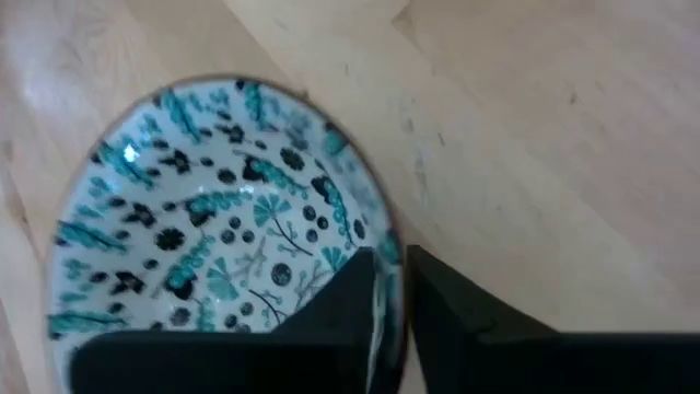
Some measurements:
The separation between the fingertips and the speckled bowl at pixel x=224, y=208 measures 73 mm.
